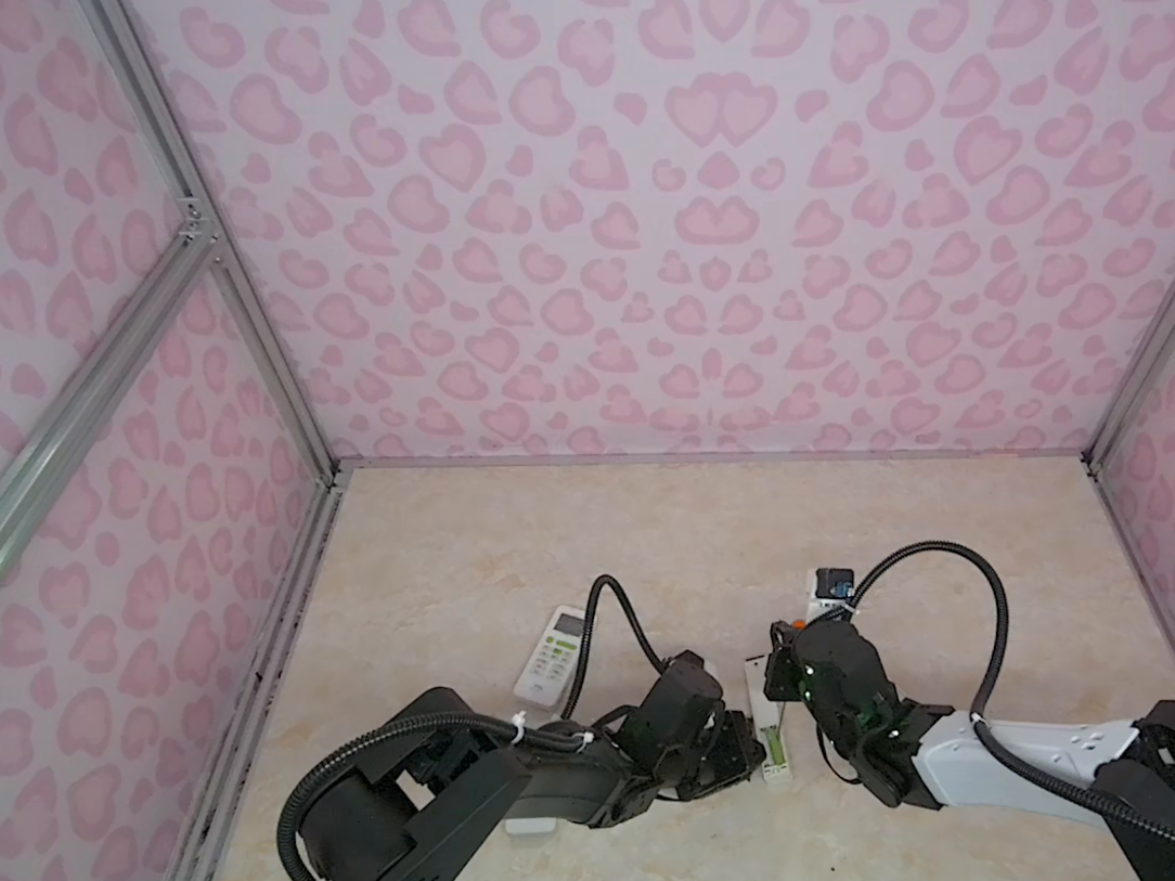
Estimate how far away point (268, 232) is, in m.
0.972
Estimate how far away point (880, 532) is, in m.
1.144
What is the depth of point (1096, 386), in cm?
117.8
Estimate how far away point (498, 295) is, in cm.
104.8
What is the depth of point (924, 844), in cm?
86.8
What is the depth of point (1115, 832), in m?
0.489
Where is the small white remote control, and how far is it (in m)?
(546, 826), 0.882 m
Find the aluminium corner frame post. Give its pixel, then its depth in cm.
(114, 25), 77.3 cm
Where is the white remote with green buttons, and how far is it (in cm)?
(556, 650), 100.1 cm
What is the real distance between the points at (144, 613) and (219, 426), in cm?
25.8
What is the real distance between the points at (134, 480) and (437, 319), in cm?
40.4
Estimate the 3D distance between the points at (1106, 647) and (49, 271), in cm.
122.3
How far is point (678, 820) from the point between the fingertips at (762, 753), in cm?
11.9
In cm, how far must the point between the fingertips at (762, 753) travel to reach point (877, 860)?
16.1
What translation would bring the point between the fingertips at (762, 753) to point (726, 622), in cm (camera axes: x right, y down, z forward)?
-3.1, -13.1, 14.0
